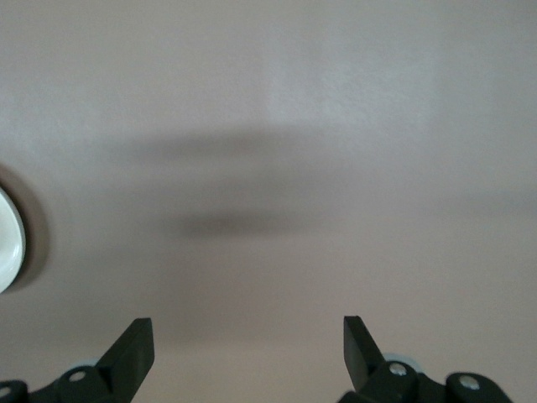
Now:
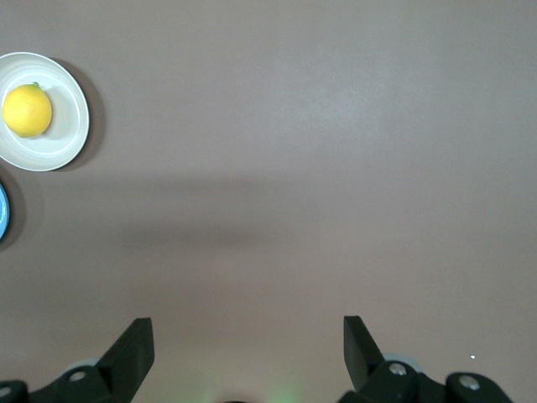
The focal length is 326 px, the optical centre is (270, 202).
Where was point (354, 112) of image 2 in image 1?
[385, 201]
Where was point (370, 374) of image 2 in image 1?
on the gripper
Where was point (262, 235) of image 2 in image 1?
[269, 365]
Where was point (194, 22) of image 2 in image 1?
[145, 96]
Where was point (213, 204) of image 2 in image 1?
[201, 330]
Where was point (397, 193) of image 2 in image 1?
[452, 303]
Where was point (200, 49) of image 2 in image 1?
[159, 134]
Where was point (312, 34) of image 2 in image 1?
[316, 99]
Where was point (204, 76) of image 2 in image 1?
[168, 169]
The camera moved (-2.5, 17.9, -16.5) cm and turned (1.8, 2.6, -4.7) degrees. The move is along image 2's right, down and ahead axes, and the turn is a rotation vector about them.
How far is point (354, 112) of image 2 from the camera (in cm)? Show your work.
Match in image 1: (385, 201)
Lens distortion: small
Corrected for the turn = (385, 201) rotated by (-1.8, -2.6, 4.7) degrees = (368, 220)
Disparity in y = 220 - 112 = 108 px
Pixels from centre = 220 - 202 = 18 px
Depth = (focal length · move down - pixels from centre · move ahead) / disparity = (326 · 17.9 - 18 · (-16.5)) / 108 = (5835.4 - (-297)) / 108 = 6132.4 / 108 = 56.8 cm
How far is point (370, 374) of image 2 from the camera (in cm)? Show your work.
Match in image 1: it moves with the camera, so can't triangulate
Estimated depth ≈ 11.2 cm
